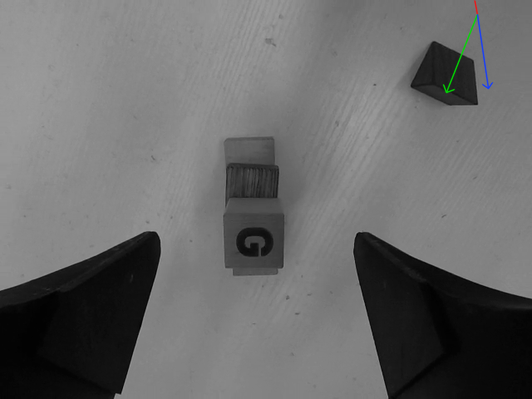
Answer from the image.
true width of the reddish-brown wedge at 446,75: 4 cm
